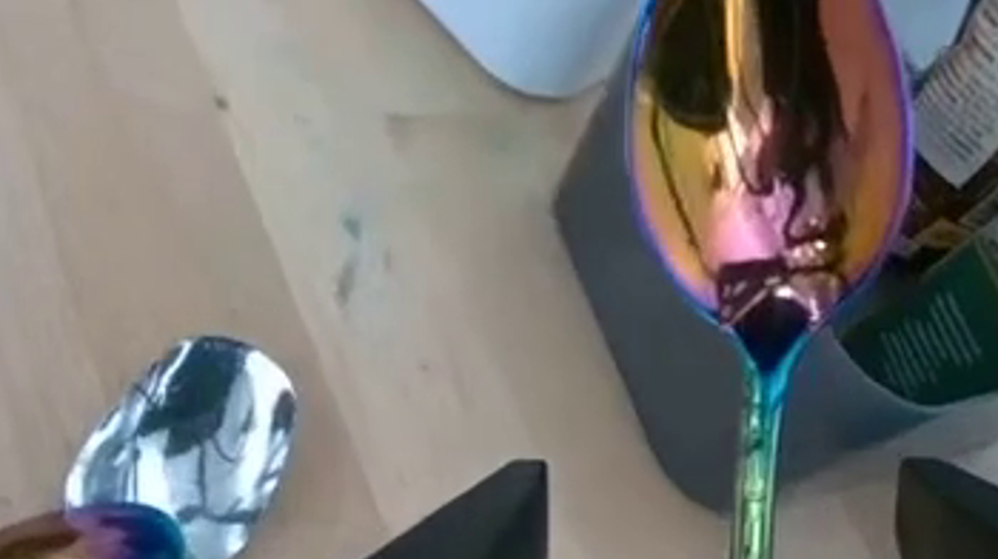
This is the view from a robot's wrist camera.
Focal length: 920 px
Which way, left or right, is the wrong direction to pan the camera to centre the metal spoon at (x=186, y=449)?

Right

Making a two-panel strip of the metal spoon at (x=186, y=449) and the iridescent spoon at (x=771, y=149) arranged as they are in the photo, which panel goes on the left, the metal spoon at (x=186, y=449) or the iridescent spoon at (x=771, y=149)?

The metal spoon

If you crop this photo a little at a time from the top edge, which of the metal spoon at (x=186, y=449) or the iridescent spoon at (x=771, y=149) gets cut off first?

The iridescent spoon

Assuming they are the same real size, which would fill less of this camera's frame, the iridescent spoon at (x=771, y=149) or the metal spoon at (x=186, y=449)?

The metal spoon

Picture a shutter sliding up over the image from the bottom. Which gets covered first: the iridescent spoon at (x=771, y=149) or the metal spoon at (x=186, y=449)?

The metal spoon

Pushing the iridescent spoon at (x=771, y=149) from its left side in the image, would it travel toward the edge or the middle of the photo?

The edge

